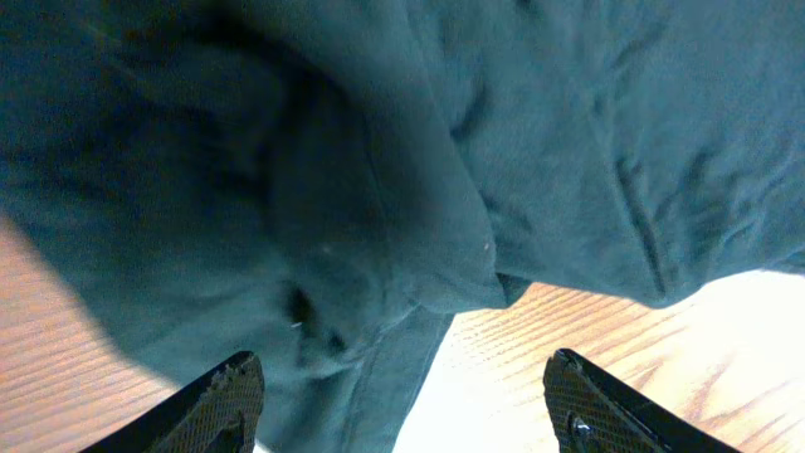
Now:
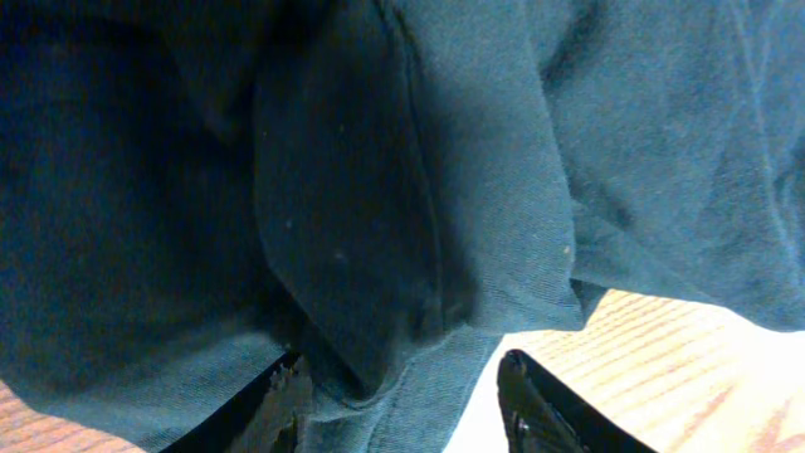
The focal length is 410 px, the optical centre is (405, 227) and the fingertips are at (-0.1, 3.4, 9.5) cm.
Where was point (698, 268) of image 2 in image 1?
[583, 258]
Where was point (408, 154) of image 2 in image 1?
[367, 182]
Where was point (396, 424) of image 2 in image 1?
[373, 384]
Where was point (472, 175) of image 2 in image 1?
[409, 192]
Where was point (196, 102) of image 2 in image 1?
[234, 155]
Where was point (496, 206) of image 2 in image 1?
[429, 213]
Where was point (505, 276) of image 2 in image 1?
[441, 263]
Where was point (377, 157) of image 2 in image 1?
[348, 183]
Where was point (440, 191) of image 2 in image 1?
[390, 204]
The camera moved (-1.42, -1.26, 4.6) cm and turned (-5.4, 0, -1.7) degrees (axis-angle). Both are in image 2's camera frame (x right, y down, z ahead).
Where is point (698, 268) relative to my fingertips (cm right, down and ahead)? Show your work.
Same point in image 1: (583, 258)
Lens distortion: small
Corrected for the turn = (583, 258) rotated by (5.4, 0, 1.7) degrees = (582, 225)
Parallax in x = 582 − 698 = -116 px
Pixels from centre = 582 − 405 = 177 px
Depth = (focal length × move right − pixels from centre × move ahead) / parallax = (410 × (-1.42) − 177 × 4.6) / (-116) = (-582.2 − 814.2) / (-116) = -1396.4 / (-116) = 12.0 cm
Right of the camera ≈ 8.7 cm
Down from the camera ≈ 1.2 cm
From the fingertips = (right, down, depth) − fingertips = (8.7, 1.2, 12.0) − (-0.1, 3.4, 9.5) = (8.8, -2.2, 2.5) cm
Between the fingers? no
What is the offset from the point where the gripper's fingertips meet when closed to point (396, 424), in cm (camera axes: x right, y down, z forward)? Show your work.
Same point in image 1: (373, 384)
Lens distortion: small
Corrected for the turn = (373, 384) rotated by (5.4, 0, 1.7) degrees = (370, 340)
Parallax in y = 340 − 424 = -84 px
Pixels from centre = 340 − 227 = 113 px
Depth = (focal length × move down − pixels from centre × move ahead) / parallax = (410 × (-1.26) − 113 × 4.6) / (-84) = (-516.6 − 519.8) / (-84) = -1036.4 / (-84) = 12.3 cm
Right of the camera = (x − centre x) × depth / focal length = (396 − 405) × 12.3 / 410 = -0.3 cm
Down from the camera = (y − centre y) × depth / focal length = (424 − 227) × 12.3 / 410 = 5.9 cm
From the fingertips = (right, down, depth) − fingertips = (-0.3, 5.9, 12.3) − (-0.1, 3.4, 9.5) = (-0.2, 2.5, 2.8) cm
Between the fingers? no
